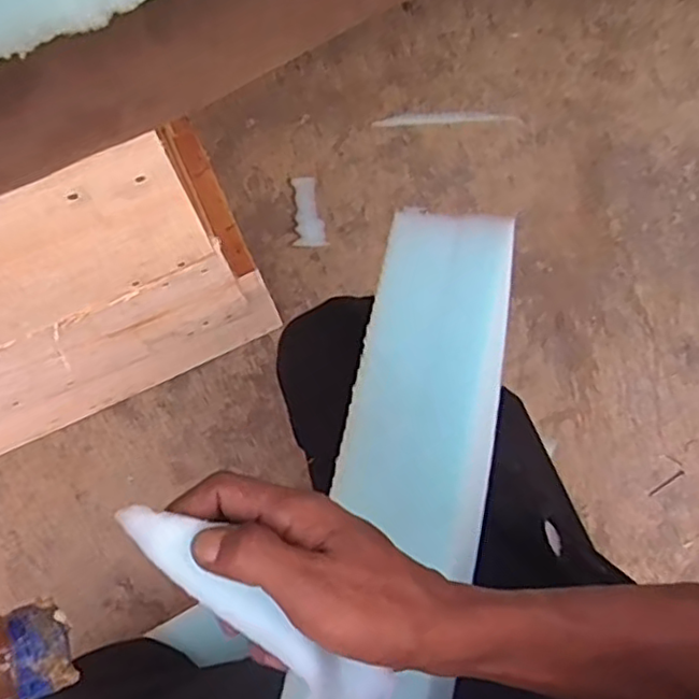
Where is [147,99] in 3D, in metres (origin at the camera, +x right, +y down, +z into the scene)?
(-0.109, -0.135, 0.367)

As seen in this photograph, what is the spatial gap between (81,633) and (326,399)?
0.390 metres

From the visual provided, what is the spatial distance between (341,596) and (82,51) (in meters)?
0.279

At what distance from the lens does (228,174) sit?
0.879 metres

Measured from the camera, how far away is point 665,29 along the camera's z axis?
94.4 centimetres

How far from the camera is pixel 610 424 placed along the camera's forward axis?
0.799 metres

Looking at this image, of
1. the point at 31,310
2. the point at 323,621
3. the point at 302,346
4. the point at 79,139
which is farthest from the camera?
the point at 302,346

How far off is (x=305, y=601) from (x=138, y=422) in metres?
0.568

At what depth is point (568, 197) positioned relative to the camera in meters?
0.871

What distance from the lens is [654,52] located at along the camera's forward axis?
0.929 m

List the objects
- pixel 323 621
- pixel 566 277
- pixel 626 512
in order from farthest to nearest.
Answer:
pixel 566 277
pixel 626 512
pixel 323 621

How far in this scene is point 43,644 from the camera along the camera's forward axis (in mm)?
239

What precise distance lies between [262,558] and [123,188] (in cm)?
23.9

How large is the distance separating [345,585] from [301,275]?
1.951ft

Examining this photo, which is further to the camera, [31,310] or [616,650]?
[31,310]

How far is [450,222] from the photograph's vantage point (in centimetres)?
51.6

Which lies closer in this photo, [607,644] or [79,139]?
[607,644]

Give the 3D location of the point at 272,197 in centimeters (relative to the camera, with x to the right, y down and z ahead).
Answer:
(-9.9, -19.5, 87.3)

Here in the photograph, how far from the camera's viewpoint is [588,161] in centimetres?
89.2

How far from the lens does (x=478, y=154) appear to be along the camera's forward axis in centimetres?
89.1

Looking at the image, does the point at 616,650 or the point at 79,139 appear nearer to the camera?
the point at 616,650

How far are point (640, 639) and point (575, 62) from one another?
0.820 metres

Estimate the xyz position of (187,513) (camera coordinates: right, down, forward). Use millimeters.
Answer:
(-75, 76, 316)
